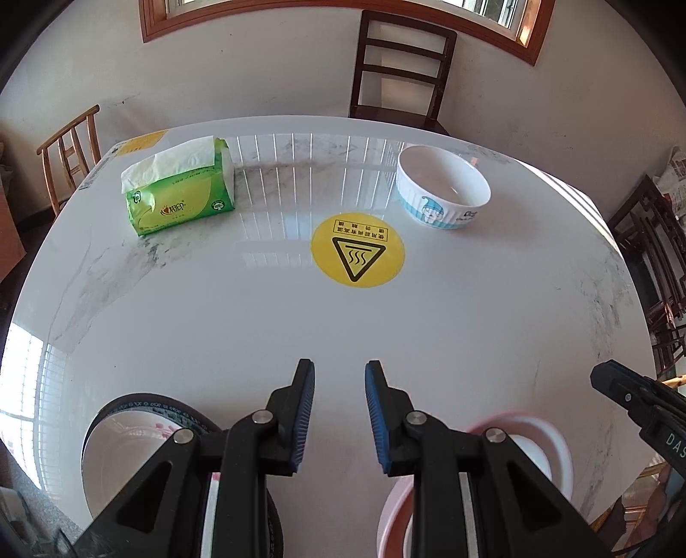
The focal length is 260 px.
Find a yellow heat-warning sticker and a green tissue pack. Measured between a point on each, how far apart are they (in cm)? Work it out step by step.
Yellow heat-warning sticker: at (356, 249), depth: about 27.0 cm
Green tissue pack: at (184, 183), depth: about 22.8 cm
Gap in the image plane: about 19.7 cm
Depth gap = 27.0 - 22.8 = 4.2 cm
Distance = sqrt(gap in the image plane^2 + depth gap^2) = sqrt(19.7^2 + 4.2^2) = 20.1 cm
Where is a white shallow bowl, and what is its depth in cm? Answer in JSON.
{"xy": [441, 190], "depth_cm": 31.2}
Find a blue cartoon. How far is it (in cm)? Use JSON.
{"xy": [432, 212], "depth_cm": 24.9}
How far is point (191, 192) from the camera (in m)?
0.234
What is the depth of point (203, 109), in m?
0.767
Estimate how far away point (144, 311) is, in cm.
21.7
